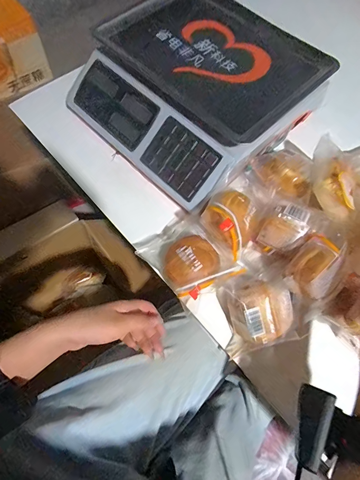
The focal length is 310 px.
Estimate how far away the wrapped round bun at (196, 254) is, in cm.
44.1
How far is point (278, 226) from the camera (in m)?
0.433
